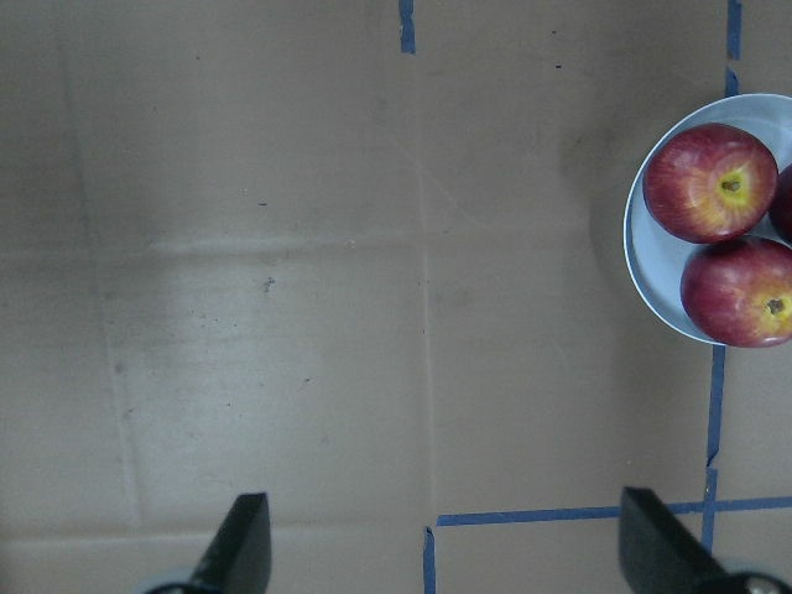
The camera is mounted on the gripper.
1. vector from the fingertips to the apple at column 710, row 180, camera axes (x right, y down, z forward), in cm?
[18.5, -13.3, 20.0]
